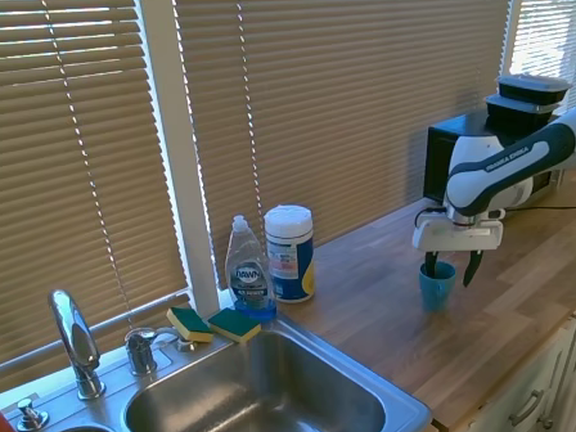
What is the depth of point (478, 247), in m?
1.134
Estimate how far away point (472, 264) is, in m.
1.160
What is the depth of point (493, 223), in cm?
110.1
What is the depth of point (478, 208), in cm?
92.2
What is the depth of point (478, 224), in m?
1.101
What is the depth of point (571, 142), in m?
0.783
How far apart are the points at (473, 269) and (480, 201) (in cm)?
29.1
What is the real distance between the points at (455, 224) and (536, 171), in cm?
27.8
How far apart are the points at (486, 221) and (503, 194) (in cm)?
16.2
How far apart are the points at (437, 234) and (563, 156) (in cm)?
35.0
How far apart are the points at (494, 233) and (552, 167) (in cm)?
31.8
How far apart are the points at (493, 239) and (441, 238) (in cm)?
12.1
